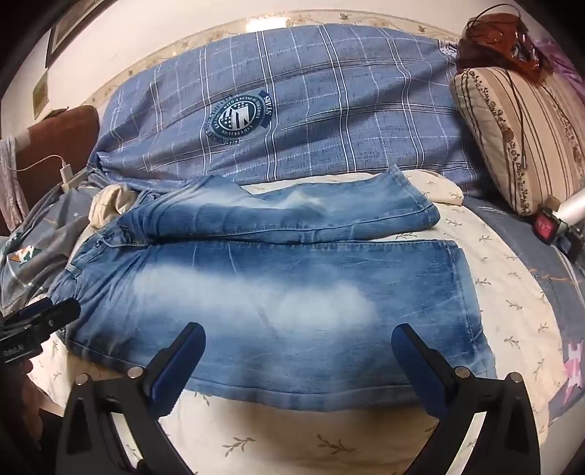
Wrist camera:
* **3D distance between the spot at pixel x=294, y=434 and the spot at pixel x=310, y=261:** 163 mm
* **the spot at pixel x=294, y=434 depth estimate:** 117 mm
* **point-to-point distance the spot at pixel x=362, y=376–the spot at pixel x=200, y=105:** 611 mm
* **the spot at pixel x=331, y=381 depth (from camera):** 140 mm
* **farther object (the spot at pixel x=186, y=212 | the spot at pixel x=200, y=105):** the spot at pixel x=200, y=105
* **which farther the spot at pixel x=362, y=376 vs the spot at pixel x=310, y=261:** the spot at pixel x=310, y=261
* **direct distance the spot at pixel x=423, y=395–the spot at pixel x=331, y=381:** 83 mm
